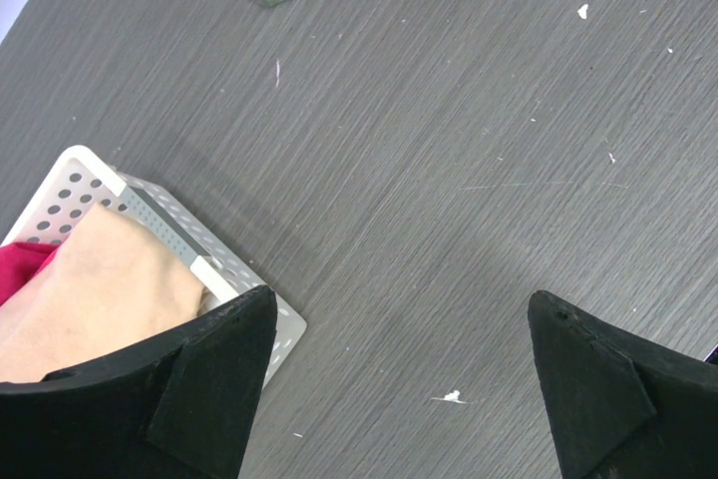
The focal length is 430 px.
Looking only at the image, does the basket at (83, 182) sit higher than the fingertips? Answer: Yes.
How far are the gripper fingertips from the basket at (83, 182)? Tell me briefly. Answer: About 30.3 cm straight-line.
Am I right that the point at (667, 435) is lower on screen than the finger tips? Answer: Yes.
